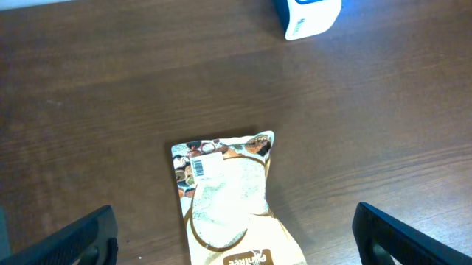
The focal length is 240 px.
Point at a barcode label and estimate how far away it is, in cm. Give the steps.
Pixel: (207, 163)
Edges: (192, 171), (222, 165)
Apparent size = √((222 − 192)² + (171 − 165)²) = 31 px
Physical size ≈ 4.5 cm
Distance = focal length × physical size ÷ apparent size = 240 × 4.5 ÷ 31 = 34.8 cm
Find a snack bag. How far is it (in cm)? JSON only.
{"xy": [238, 235], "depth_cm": 34.1}
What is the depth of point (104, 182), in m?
0.349
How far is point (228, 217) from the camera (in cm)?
34.6
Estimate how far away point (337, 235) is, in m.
0.373
